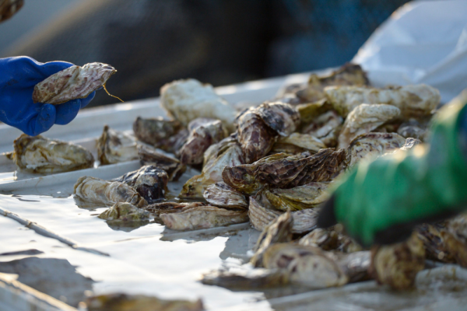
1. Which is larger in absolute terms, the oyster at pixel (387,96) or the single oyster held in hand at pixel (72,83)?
the oyster
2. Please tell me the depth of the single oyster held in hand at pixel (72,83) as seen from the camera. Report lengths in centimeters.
77 cm
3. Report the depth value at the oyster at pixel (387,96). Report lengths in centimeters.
88 cm
